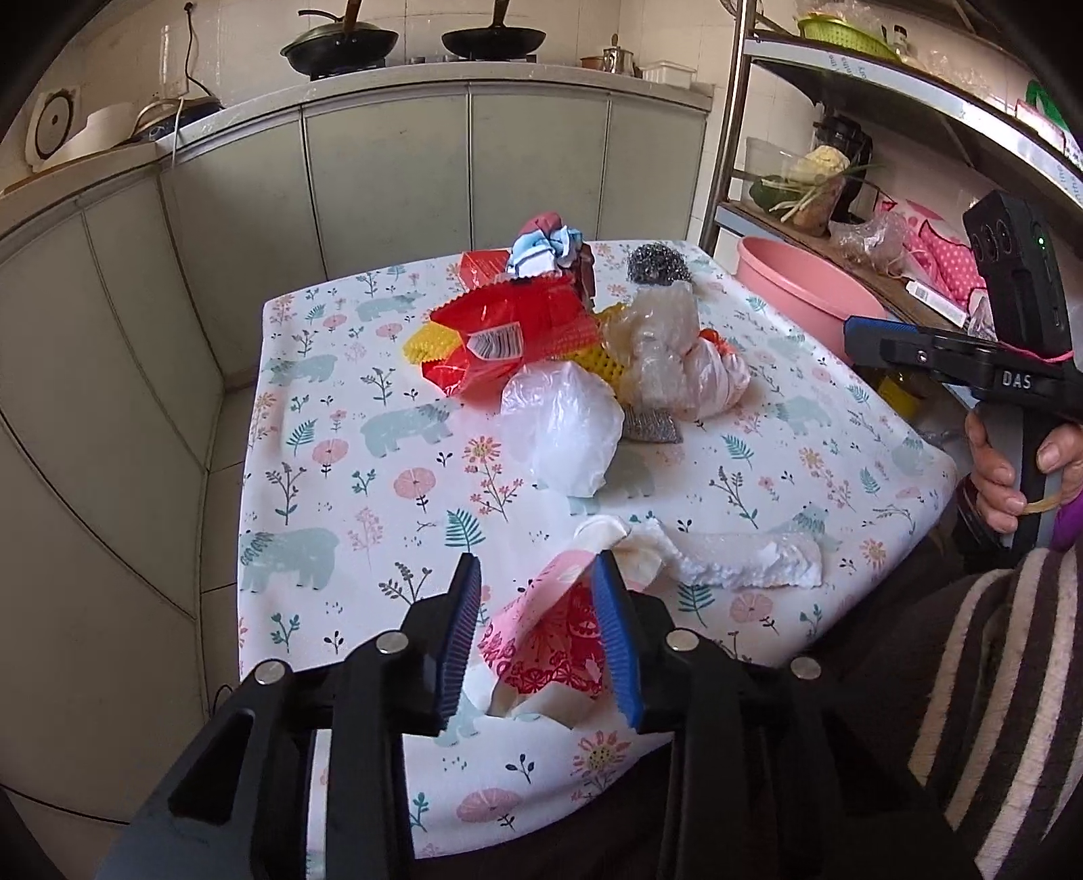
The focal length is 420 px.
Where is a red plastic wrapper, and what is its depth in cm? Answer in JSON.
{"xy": [514, 325], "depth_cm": 17.8}
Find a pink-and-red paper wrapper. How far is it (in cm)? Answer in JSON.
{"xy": [541, 629], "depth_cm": 13.8}
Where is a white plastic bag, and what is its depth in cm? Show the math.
Pixel: (562, 426)
Endpoints: (504, 392), (613, 455)
Size in pixels = √((613 − 504)² + (455 − 392)²) = 126 px
True size ≈ 5.9 cm
Distance = focal length × true size ÷ size in pixels = 420 × 5.9 ÷ 126 = 19.7 cm
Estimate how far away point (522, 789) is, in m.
0.112
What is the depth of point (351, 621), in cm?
16.3
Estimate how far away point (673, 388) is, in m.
0.233
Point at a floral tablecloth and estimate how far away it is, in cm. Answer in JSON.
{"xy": [352, 474], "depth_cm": 22.1}
